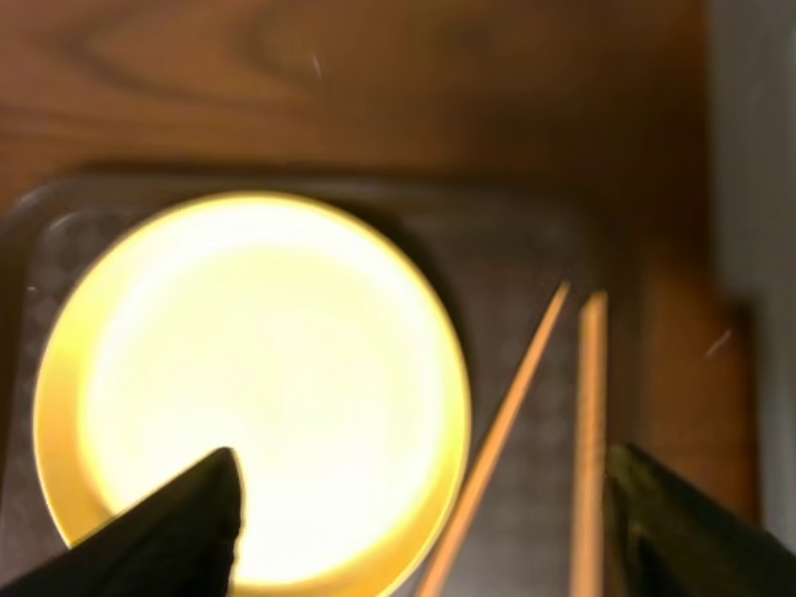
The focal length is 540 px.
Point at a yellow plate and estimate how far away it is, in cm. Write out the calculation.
Pixel: (256, 339)
Edge pixels: (53, 330), (465, 456)
Size in the image = √((465 - 53)² + (456 - 330)²) = 431 px
True size ≈ 18.5 cm
Distance = focal length · true size / size in the image = 540 · 18.5 / 431 = 23.2 cm
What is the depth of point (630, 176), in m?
0.248
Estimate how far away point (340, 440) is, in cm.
24.0
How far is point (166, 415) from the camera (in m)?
0.244
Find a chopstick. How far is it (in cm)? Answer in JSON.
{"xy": [473, 488], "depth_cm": 23.8}
